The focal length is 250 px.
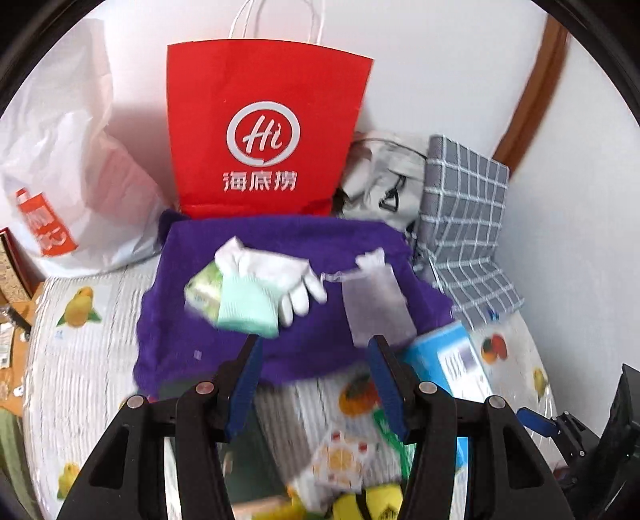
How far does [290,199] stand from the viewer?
330mm

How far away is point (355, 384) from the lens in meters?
0.256

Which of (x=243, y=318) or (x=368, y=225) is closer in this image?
(x=243, y=318)

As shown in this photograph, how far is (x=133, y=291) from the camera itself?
0.255 meters

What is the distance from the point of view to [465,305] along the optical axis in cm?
33.6

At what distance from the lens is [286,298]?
10.95 inches

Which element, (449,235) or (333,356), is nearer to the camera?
(333,356)

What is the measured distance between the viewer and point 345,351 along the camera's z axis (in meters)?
0.239

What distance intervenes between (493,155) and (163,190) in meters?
0.758

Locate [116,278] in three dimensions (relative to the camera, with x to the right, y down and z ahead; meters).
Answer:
(-0.272, 0.001, 0.255)

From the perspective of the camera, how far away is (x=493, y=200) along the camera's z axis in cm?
37.7

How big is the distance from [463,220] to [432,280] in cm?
12.6

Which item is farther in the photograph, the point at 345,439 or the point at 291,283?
the point at 291,283

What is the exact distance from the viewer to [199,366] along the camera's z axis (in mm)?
212

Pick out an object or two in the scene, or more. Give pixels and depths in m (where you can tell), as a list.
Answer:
- white plastic bag (68, 168)
- purple towel (279, 240): 0.343 m
- small green-print packet (201, 286): 0.253 m
- grey bag (384, 176): 0.352 m
- sheer mesh drawstring pouch (374, 304)
- red paper bag (264, 133): 0.241 m

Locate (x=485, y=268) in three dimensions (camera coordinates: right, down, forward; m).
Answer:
(0.353, -0.019, 0.427)

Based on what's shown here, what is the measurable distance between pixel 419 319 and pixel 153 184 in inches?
15.56

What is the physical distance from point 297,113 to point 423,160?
0.208 m
